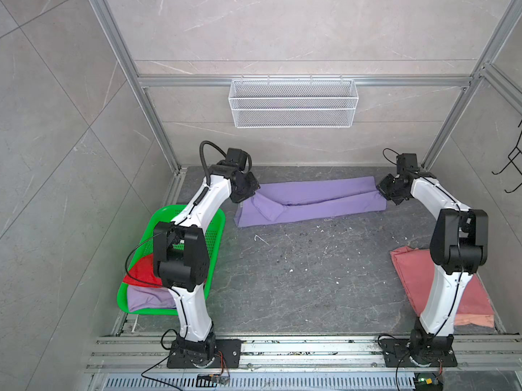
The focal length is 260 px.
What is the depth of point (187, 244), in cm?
49.8
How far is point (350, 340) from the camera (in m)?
0.782
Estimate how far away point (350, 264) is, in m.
0.929
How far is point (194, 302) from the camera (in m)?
0.565
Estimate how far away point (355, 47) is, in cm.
86.0
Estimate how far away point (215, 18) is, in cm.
79.0
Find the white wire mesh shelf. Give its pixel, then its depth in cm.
(333, 106), 89.8 cm
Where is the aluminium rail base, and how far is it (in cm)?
(117, 365), 73.9 cm
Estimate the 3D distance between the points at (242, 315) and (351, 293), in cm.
35.4
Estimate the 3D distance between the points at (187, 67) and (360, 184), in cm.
81.4
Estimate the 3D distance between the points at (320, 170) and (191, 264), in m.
0.820
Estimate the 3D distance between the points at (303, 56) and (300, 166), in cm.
48.6
